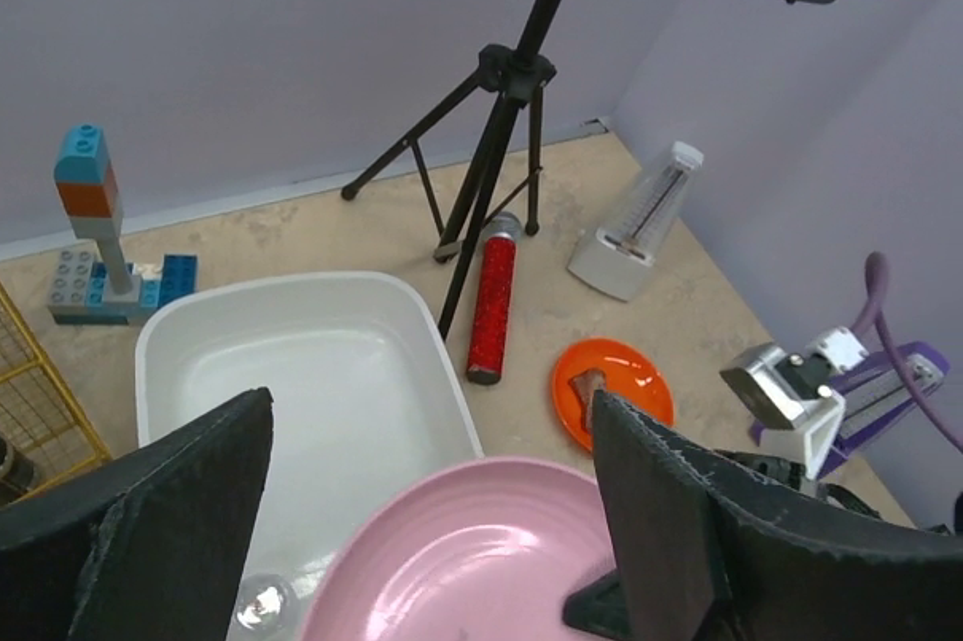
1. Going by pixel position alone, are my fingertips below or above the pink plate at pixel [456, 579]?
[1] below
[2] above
2
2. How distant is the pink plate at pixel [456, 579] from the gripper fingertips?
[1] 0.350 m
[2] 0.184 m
2
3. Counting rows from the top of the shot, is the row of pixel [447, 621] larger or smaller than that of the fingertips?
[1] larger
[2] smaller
1
